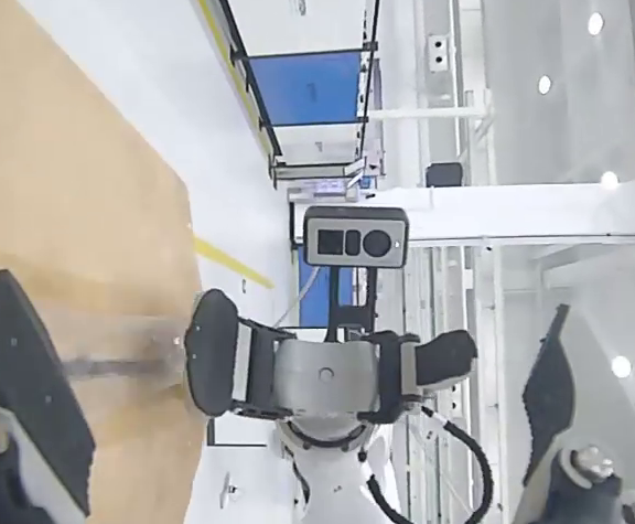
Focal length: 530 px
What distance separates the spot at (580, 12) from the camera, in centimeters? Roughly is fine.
543 centimeters.
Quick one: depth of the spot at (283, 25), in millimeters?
I'd estimate 3567 millimeters.
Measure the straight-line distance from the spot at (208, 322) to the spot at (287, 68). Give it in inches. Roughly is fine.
About 160 inches, straight-line.
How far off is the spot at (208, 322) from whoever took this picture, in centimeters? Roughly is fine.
The camera is 24 centimeters from the spot at (208, 322).
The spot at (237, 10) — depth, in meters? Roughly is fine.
Maybe 3.40 meters.
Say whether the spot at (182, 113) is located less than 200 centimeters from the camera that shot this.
no
